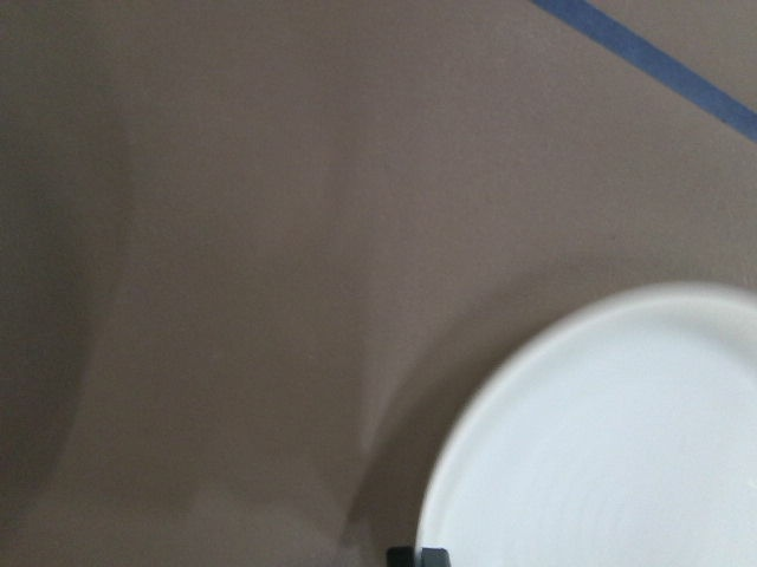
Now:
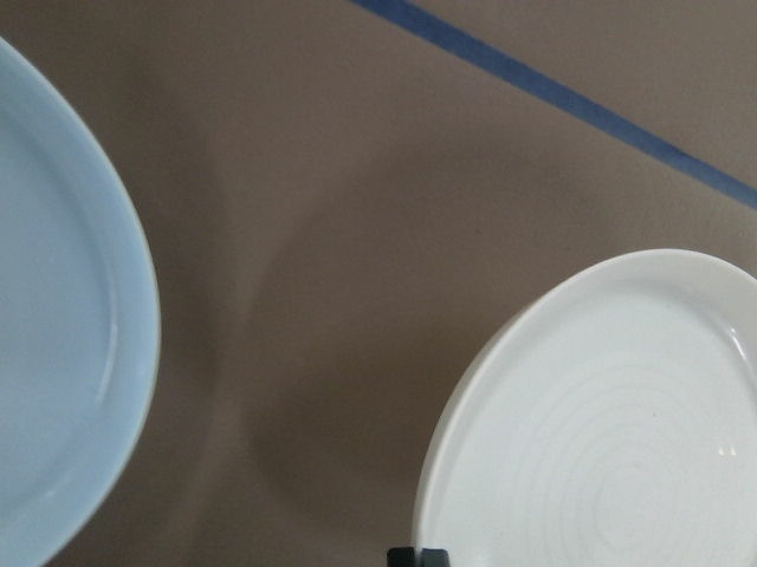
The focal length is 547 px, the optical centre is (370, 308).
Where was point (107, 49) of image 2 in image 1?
out of view
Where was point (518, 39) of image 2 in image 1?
out of view
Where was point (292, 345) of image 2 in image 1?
[211, 331]
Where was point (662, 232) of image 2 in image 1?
[741, 231]
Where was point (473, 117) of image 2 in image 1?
[490, 45]
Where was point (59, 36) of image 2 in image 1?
out of view
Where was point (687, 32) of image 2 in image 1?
out of view
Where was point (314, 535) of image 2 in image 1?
out of view
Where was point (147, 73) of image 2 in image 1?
out of view
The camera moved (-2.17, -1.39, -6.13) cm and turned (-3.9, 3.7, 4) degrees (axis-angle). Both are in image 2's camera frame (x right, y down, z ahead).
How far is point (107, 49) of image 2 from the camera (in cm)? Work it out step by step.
In image 1: out of view, so can't triangulate
Depth by eye ~ 16.2 cm
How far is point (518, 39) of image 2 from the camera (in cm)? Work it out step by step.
In image 1: out of view, so can't triangulate
Depth by eye ~ 21.7 cm
